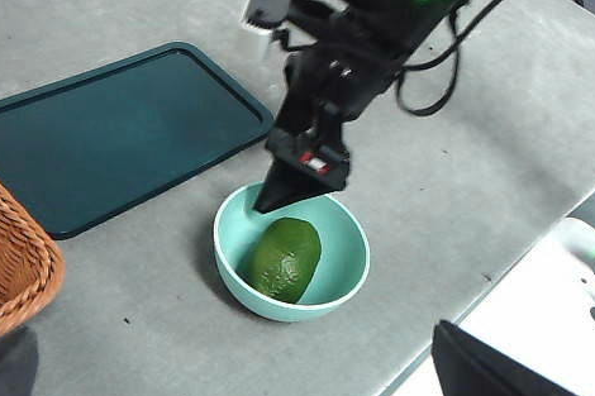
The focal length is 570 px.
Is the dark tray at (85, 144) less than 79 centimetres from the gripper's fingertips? yes
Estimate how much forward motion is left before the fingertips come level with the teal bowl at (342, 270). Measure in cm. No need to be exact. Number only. 29
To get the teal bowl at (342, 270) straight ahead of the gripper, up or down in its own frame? down
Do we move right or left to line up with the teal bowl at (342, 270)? right
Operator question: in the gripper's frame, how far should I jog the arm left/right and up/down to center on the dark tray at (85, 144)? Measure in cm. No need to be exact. left by 14, down by 6
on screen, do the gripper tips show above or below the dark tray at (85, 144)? below
